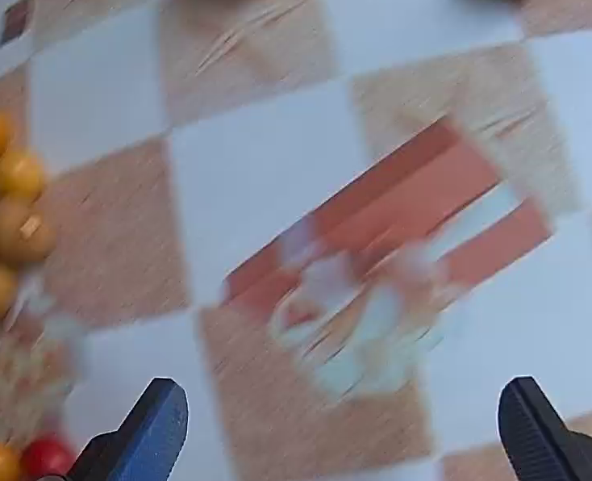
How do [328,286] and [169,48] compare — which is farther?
[169,48]

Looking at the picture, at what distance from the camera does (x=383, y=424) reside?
0.146 m

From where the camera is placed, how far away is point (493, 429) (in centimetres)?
13.8

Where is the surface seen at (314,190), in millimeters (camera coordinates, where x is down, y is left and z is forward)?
(-16, -6, 160)

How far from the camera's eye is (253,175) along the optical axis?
6.52 inches

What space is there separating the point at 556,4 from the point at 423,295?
0.394ft

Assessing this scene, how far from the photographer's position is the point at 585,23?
14.8cm

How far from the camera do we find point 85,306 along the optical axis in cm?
17.3

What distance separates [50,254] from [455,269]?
5.89 inches

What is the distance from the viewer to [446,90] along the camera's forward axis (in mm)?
156

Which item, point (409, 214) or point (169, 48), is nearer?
point (409, 214)

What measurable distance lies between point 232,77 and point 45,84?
91mm

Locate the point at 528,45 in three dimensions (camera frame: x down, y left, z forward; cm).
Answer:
(-7.0, -8.0, 15.2)

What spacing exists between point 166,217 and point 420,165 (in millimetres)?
88

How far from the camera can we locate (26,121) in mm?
192

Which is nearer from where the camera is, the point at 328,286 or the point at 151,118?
the point at 328,286

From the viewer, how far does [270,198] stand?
16.3 cm

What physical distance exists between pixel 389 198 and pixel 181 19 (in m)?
0.110

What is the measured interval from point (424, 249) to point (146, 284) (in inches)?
3.74

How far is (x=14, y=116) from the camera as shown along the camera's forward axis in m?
0.195

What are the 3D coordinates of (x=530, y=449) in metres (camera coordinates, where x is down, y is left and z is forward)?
(0.043, -0.047, 0.087)
